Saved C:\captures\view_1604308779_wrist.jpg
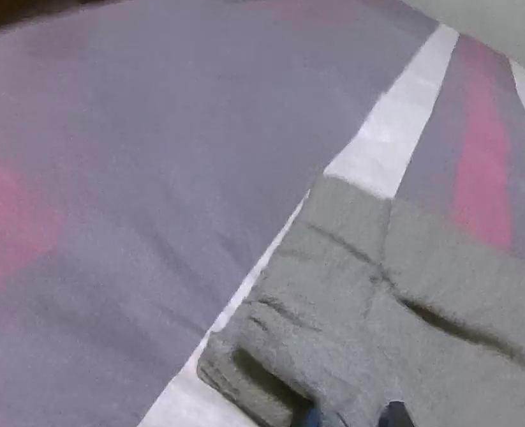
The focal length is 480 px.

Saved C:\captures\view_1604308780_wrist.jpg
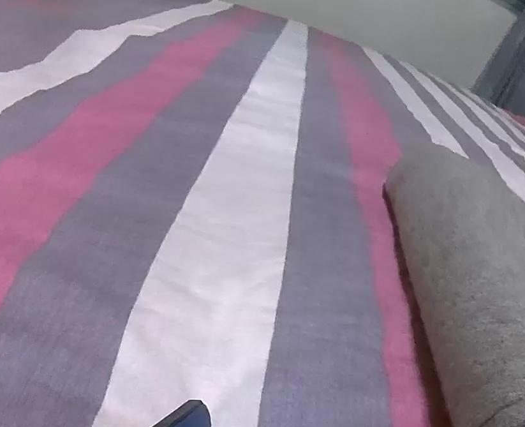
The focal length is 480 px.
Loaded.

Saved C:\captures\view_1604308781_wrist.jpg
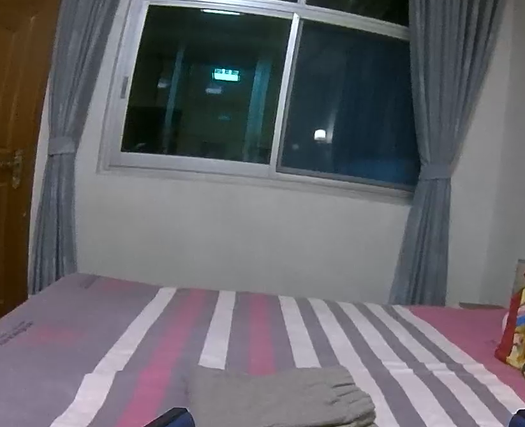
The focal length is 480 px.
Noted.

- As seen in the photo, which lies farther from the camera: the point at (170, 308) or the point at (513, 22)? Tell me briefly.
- The more distant is the point at (513, 22).
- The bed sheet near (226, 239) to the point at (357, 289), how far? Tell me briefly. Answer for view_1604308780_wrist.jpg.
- approx 60 mm
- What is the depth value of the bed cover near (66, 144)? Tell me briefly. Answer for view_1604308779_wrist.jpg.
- It's 264 mm away.
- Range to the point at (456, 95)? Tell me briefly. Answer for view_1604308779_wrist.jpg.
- It's 597 mm away.
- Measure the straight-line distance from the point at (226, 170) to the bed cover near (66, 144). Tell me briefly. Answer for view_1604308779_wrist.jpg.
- My estimate is 99 mm.
